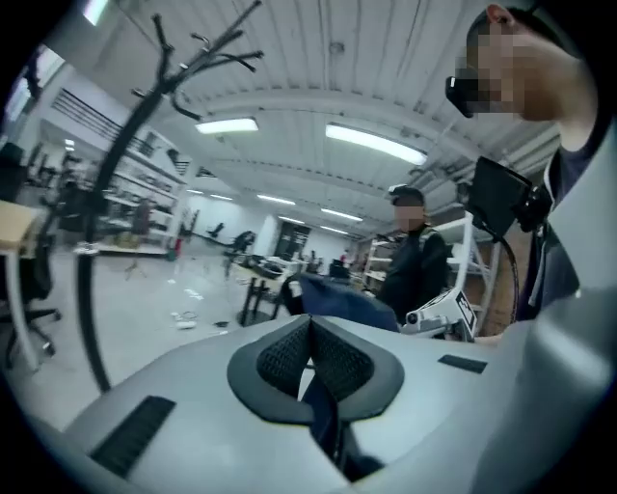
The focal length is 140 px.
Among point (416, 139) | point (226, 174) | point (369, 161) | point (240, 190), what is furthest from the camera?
point (240, 190)

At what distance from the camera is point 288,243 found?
5192 millimetres

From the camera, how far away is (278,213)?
16.538 ft

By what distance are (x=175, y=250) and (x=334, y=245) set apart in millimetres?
4707

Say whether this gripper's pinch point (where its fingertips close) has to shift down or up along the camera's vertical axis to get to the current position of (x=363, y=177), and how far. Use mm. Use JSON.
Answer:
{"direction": "up", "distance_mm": 1432}

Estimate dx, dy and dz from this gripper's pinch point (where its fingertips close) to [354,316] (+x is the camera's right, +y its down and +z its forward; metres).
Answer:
(0.038, 0.018, 0.022)

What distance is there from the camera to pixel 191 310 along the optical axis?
1463mm

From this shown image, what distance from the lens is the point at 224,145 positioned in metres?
2.686

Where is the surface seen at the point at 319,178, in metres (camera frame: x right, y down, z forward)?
(0.260, -1.502, 3.132)

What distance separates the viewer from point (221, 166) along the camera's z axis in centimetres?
345.4

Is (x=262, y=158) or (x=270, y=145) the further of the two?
(x=262, y=158)

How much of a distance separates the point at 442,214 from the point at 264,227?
195.02 inches

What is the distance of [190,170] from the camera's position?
9.710 feet

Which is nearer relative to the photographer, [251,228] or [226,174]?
[226,174]

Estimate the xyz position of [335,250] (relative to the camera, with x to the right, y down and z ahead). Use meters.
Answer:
(0.962, 0.189, 5.149)

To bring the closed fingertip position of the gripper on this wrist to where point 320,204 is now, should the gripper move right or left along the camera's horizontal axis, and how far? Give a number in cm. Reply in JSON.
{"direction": "right", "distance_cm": 40.0}

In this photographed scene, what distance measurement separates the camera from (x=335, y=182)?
121.85 inches

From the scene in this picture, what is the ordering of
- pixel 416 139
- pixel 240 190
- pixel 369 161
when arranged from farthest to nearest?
1. pixel 240 190
2. pixel 369 161
3. pixel 416 139

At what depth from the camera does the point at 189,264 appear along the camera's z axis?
2926 millimetres

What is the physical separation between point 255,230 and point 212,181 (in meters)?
2.776

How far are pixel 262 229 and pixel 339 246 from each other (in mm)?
2788

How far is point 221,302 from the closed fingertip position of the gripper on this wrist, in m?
2.446

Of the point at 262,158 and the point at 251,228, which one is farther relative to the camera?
the point at 251,228

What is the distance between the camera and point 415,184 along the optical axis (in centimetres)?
200.7

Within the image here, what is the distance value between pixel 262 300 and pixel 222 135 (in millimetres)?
3105

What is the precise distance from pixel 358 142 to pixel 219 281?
3404 millimetres

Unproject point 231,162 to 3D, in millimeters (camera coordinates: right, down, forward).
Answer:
(-2069, -2246, 3392)
